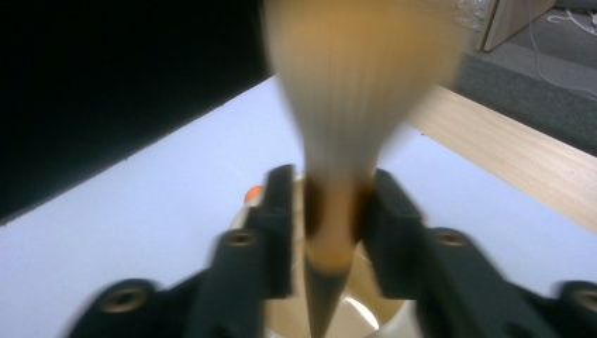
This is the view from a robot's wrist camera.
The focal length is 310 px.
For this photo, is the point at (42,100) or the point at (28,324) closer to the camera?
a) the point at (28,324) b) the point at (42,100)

a)

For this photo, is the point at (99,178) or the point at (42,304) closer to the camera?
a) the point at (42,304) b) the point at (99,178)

a)

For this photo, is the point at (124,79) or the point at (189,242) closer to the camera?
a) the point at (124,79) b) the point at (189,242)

b)

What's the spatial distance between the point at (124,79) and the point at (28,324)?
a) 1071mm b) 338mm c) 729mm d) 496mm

b)

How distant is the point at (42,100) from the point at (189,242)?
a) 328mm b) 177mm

a)

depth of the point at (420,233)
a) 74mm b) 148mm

a)

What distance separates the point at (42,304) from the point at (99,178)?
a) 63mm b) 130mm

b)

